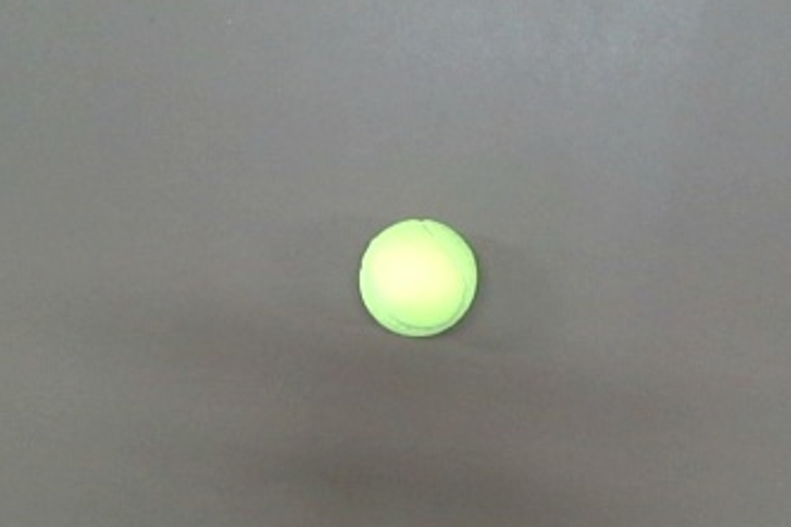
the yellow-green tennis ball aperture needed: 2.5 inches
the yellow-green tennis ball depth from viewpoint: 19.7 inches
